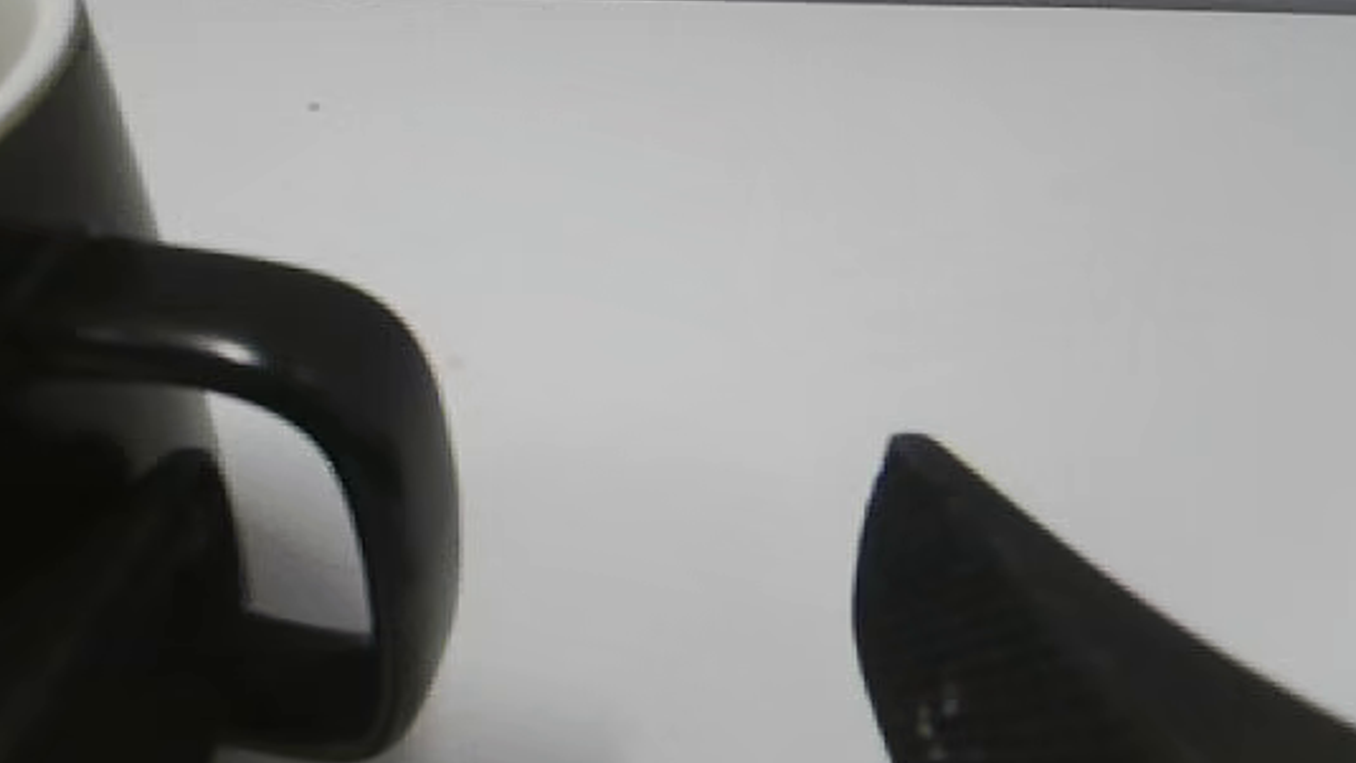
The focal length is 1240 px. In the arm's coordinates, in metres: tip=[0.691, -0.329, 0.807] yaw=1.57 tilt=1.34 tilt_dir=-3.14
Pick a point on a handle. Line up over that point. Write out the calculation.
Handle: pixel (363, 490)
Going straight down, the gripper lands at: (553, 756)
Error right in the picture ~ -0.015 m
Error up in the picture ~ -0.015 m (as if seen from straight overhead; perspective puts the point's pixel above the landing spot)
Picture right, in the arm's axes = (cos(yaw), sin(yaw)) = (cos(1.57), sin(1.57)) = (0.001, 1.000)
Picture up, in the arm's axes = (-sin(yaw), cos(yaw)) = (-1.000, 0.001)
Move = error right * picture right + error up * picture up = -0.015 * (0.001, 1.000) + (-0.015) * (-1.000, 0.001) = (0.015, -0.015) m
Target = tip + move = (0.691, -0.329) + (0.015, -0.015) = (0.706, -0.344) m
Distance to move = sqrt(0.015**2 + (-0.015)**2) = 0.021 m
Lined up to begin with (within 0.02 m)? 0.021 >= 0.02, so no
